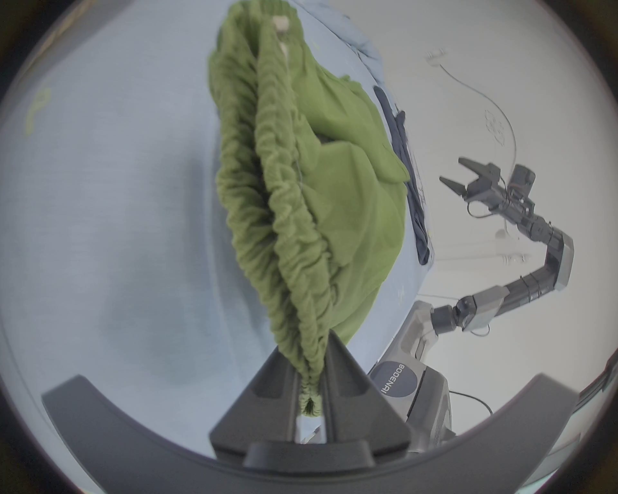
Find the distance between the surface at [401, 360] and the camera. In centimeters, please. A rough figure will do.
Around 24 cm.
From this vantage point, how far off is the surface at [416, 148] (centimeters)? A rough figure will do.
Around 79 cm.
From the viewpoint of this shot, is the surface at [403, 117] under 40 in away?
Yep.
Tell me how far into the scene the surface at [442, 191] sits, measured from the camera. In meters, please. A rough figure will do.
Around 0.73 m.
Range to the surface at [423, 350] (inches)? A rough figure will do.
Around 13 in.
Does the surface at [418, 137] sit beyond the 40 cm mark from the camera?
Yep.
